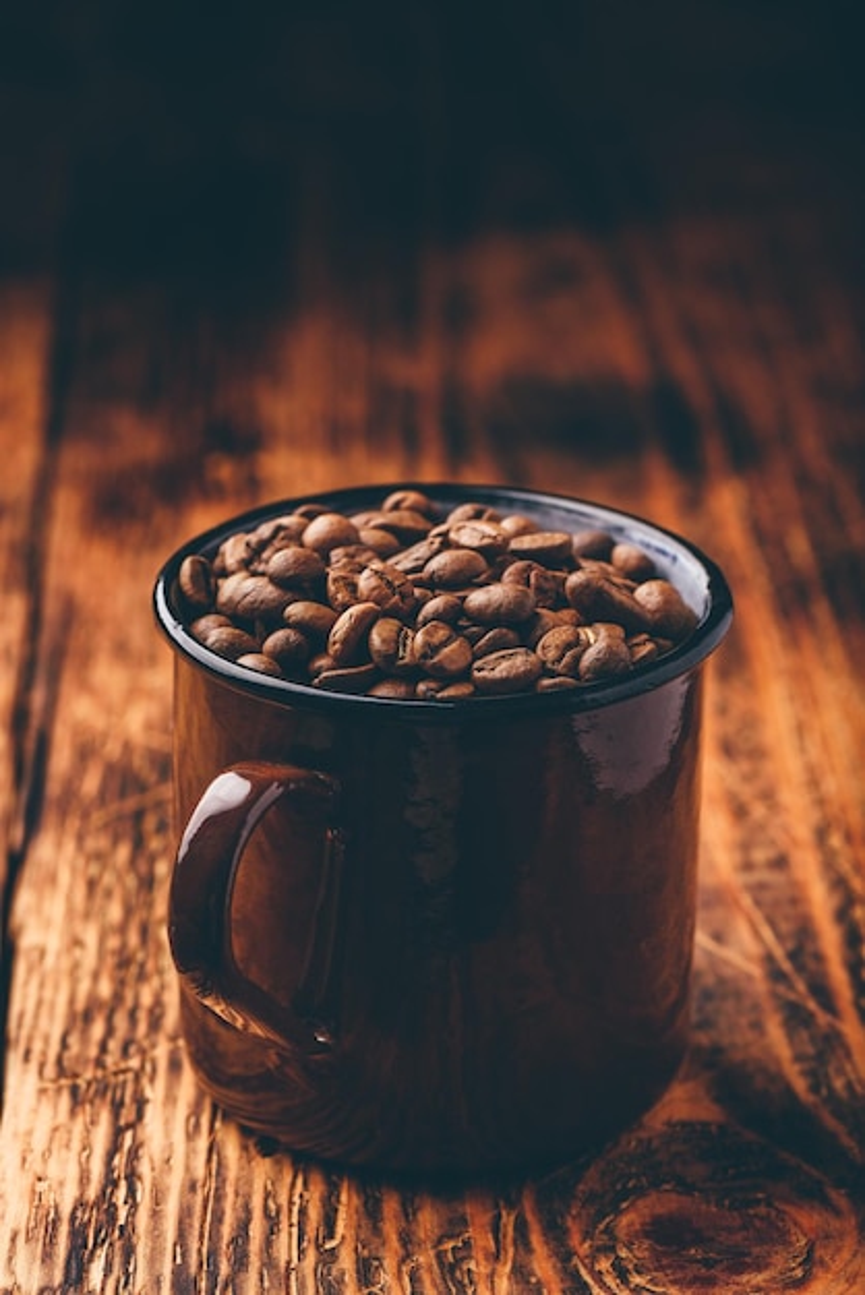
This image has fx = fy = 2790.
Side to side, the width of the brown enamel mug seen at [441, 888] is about 0.084 metres.
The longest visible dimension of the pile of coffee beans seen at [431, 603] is 0.077 metres.
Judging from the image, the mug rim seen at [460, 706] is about 0.084 metres long.
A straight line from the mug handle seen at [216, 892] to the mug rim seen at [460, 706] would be 0.044 metres long.
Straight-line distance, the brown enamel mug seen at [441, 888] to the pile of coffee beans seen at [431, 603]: 0.042 metres.
